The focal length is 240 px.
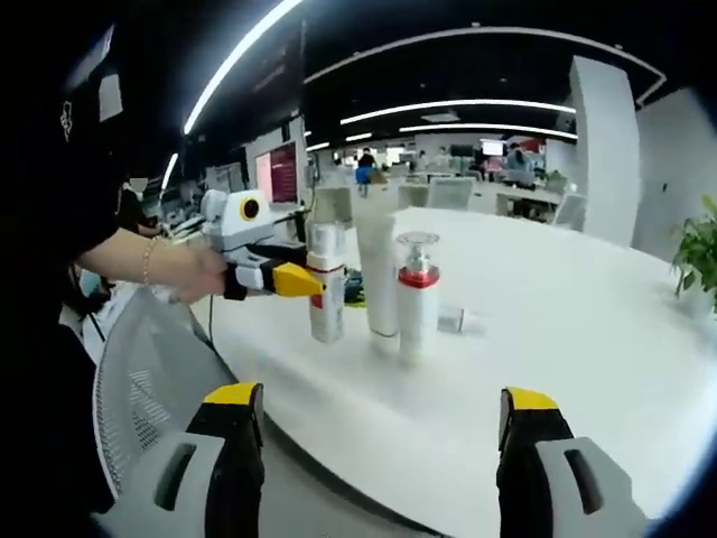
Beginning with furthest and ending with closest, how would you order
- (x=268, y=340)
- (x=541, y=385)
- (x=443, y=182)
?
1. (x=443, y=182)
2. (x=268, y=340)
3. (x=541, y=385)

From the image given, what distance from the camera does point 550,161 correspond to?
4097mm

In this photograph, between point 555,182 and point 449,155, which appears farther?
point 449,155

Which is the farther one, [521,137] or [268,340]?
[521,137]

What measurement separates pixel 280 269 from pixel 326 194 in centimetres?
388.1

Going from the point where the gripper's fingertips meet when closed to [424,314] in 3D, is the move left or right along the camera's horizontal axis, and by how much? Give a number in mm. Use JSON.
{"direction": "right", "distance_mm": 43}

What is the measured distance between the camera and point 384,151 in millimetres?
5316

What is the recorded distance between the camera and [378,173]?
2.988 metres

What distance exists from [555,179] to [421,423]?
4.025m

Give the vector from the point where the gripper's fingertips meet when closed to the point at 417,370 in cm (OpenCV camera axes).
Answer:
(4.5, 6.0, 15.7)

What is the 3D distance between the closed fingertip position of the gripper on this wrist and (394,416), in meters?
0.137

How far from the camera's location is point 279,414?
0.765 ft

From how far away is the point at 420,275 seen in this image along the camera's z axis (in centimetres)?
23.7

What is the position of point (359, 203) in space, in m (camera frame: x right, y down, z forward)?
(-0.196, -1.051, 3.115)

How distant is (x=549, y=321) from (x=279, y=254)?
1.418 ft

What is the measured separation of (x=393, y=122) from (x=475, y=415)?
6.299 meters

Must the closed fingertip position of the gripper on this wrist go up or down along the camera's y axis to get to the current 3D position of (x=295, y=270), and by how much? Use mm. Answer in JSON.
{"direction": "up", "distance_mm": 64}

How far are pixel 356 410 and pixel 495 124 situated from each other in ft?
21.034

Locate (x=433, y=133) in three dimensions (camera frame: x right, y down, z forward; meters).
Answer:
(1.504, -3.699, 5.021)

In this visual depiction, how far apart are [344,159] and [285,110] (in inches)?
216.01

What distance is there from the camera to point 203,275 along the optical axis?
0.231m

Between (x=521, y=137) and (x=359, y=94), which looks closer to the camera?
(x=359, y=94)

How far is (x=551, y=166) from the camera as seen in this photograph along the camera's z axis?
13.550ft

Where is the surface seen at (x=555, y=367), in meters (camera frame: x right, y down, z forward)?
(0.252, 0.120, 0.240)

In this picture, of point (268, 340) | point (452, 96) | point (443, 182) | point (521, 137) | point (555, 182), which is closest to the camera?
point (268, 340)

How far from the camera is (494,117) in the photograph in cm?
418.0

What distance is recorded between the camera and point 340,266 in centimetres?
20.8
